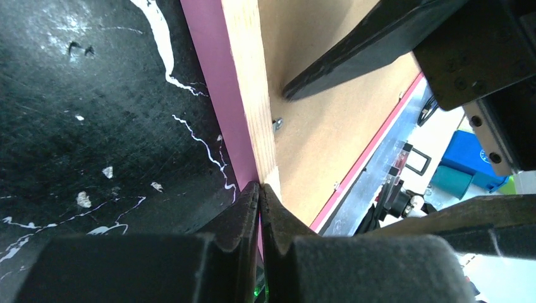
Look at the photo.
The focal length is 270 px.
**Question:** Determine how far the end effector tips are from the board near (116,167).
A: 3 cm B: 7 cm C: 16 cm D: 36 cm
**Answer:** B

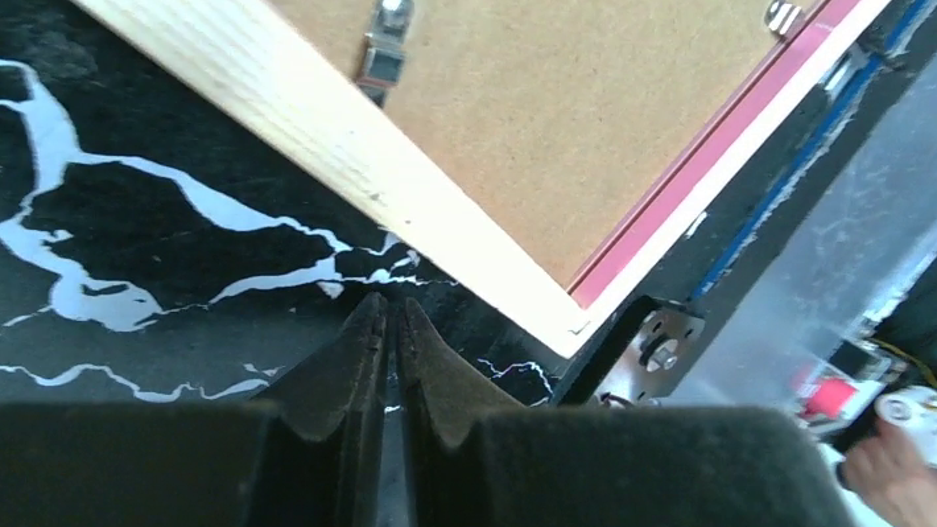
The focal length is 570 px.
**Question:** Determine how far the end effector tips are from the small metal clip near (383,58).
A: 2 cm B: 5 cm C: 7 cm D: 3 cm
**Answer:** C

